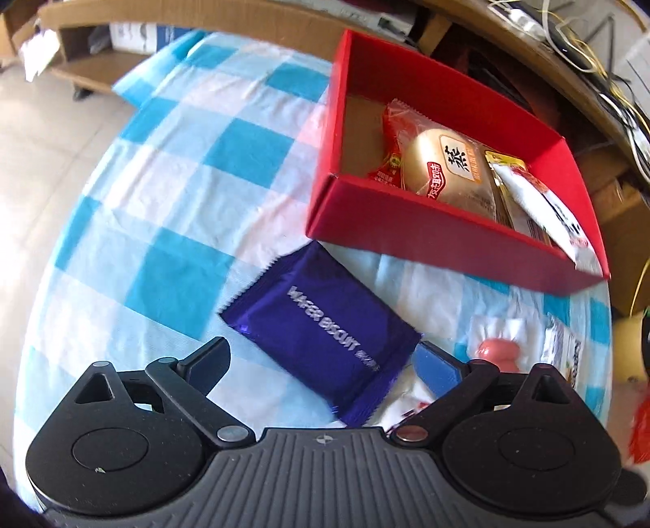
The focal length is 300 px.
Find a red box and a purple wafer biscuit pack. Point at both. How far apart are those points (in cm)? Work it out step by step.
Red box: at (353, 209), depth ≈ 15.9 cm
Purple wafer biscuit pack: at (326, 329), depth ≈ 17.0 cm
Offset in the image plane ≈ 6.7 cm
Depth offset = 17.0 - 15.9 = 1.1 cm
Straight-line distance = sqrt(offset in the image plane^2 + depth offset^2) = sqrt(6.7^2 + 1.1^2) = 6.8 cm
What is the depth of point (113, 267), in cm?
15.7
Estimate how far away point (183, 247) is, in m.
0.173
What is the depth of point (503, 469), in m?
0.043
